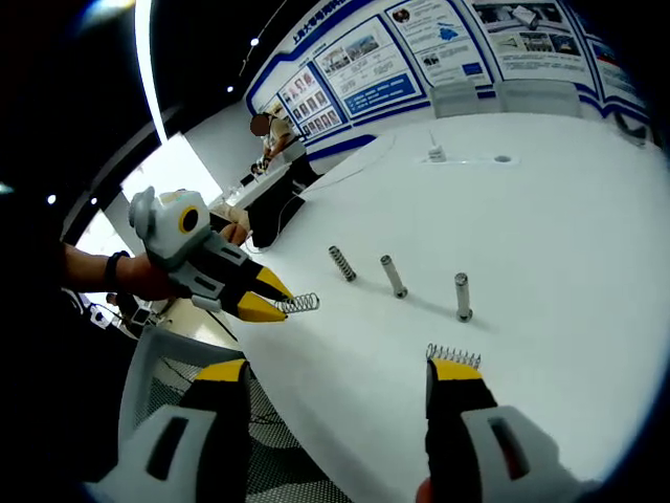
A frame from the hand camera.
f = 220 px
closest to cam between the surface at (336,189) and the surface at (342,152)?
the surface at (336,189)
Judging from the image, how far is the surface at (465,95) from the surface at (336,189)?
~1.65 metres
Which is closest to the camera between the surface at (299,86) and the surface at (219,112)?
the surface at (299,86)
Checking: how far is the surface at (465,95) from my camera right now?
~1.22 metres
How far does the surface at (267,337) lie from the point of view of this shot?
~0.31 metres
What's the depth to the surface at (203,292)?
~0.18 metres
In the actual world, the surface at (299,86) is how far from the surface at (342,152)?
~1.28 metres
